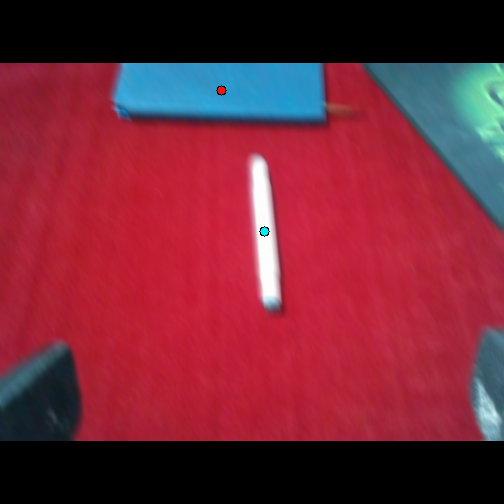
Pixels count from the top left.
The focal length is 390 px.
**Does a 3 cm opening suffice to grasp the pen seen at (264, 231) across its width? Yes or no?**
yes

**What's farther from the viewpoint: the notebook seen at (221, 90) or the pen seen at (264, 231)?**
the notebook

